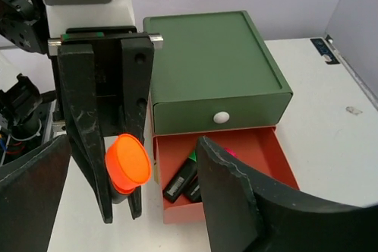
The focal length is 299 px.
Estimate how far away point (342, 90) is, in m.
0.686
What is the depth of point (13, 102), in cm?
51.6
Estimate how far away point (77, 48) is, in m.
0.187
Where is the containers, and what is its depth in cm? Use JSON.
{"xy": [213, 66], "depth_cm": 42.8}
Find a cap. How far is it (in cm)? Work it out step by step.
Pixel: (128, 163)
Opposite edges: (118, 135), (135, 187)
Size in pixels = √((135 - 118)² + (187 - 135)²) = 55 px
Real size ≈ 2.7 cm
Distance = focal length × real size / size in pixels = 299 × 2.7 / 55 = 14.7 cm
